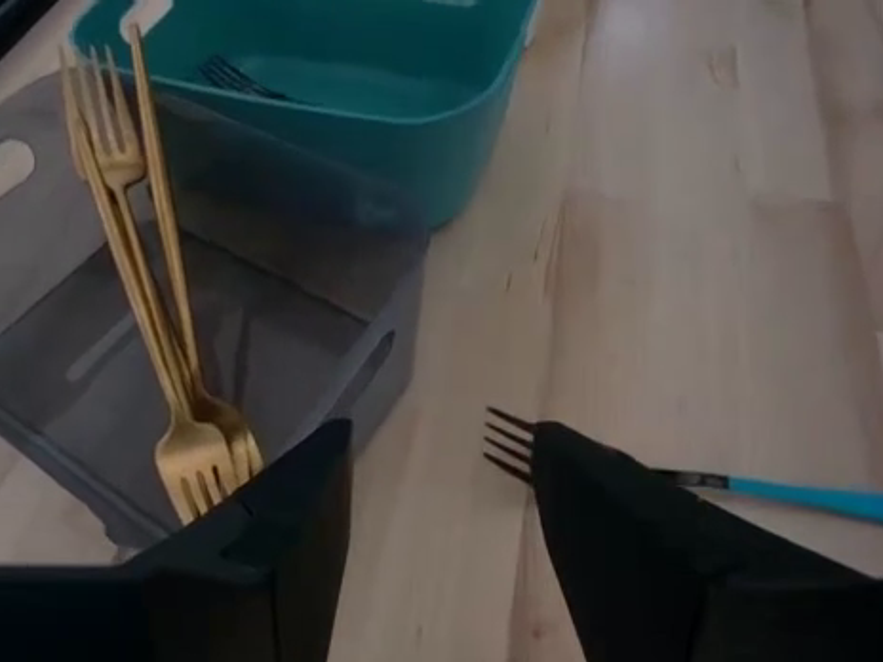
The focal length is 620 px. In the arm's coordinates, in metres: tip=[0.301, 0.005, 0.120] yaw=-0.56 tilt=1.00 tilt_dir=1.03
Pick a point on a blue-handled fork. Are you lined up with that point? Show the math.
Blue-handled fork: pixel (849, 508)
Going straight down, the gripper lands at: (441, 622)
Offset right in the image ≈ 0.148 m
Offset up in the image ≈ 0.035 m
Image right, in the arm's axes = (cos(yaw), sin(yaw)) = (cos(-0.56), sin(-0.56)) = (0.847, -0.531)
Image up, in the arm's axes = (-sin(yaw), cos(yaw)) = (0.531, 0.847)
Move = offset right · image right + offset up · image up = 0.148 · (0.847, -0.531) + 0.035 · (0.531, 0.847) = (0.144, -0.049) m
New position = tip + move = (0.301, 0.005) + (0.144, -0.049) = (0.445, -0.044) m
Length of the move = √(0.144² + (-0.049)²) = 0.152 m
Lined up (within 0.02 m)? 0.152 ≥ 0.02, so no
